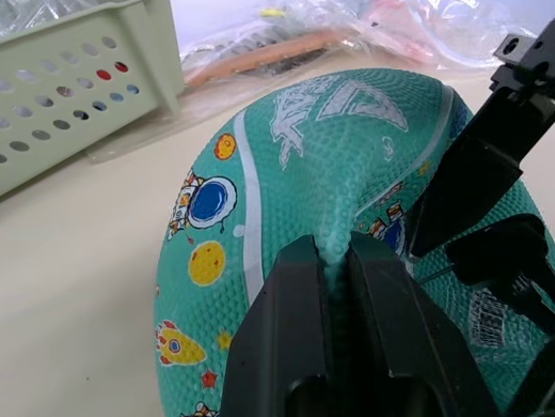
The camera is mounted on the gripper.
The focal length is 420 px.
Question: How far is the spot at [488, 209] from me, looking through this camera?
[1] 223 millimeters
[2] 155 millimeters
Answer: 2

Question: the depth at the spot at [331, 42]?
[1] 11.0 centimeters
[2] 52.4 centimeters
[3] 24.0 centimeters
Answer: 2

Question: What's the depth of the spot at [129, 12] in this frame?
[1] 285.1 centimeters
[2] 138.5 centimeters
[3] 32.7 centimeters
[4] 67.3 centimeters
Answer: 3

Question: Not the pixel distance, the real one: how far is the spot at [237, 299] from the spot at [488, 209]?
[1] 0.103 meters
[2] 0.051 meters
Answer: 1

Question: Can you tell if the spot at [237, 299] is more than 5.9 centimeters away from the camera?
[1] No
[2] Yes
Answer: 2

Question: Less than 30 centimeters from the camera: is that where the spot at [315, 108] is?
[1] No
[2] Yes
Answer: 2

